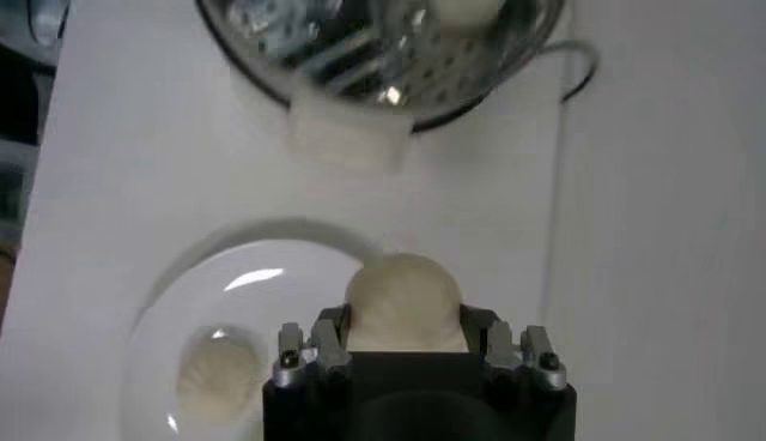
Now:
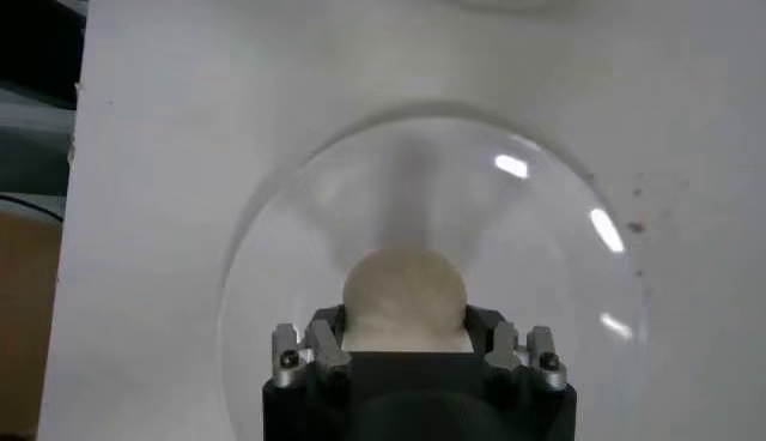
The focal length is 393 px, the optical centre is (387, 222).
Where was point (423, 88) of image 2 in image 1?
[287, 208]
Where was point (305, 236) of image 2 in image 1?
[190, 313]
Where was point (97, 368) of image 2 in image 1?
[24, 402]
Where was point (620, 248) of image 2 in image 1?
hidden
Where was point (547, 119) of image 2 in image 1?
[376, 234]
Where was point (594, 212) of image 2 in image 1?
hidden
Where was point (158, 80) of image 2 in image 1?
[91, 195]
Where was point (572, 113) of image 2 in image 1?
[394, 230]
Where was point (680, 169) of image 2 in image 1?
[468, 272]
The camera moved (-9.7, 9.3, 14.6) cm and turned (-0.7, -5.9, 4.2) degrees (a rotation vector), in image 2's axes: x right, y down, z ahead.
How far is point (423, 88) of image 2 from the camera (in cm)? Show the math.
Same point in image 1: (287, 208)
Lens distortion: small
With the camera's turn undone = (287, 208) rotated by (0.7, 5.9, -4.2) degrees = (328, 209)
Parallax in y = 209 - 88 = 121 px
Pixels from centre = 209 - 222 = -13 px
Depth = (focal length · move down - pixels from centre · move ahead) / parallax = (393 · 9.3 - (-13) · 14.6) / 121 = (3654.9 - (-189.8)) / 121 = 3844.7 / 121 = 31.8 cm
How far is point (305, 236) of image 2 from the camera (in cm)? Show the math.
Same point in image 1: (190, 313)
Lens distortion: small
With the camera's turn undone = (190, 313) rotated by (0.7, 5.9, -4.2) degrees = (245, 316)
Parallax in y = 316 - 236 = 80 px
Pixels from centre = 316 - 222 = 94 px
Depth = (focal length · move down - pixels from centre · move ahead) / parallax = (393 · 9.3 - 94 · 14.6) / 80 = (3654.9 - 1372.4) / 80 = 2282.5 / 80 = 28.5 cm
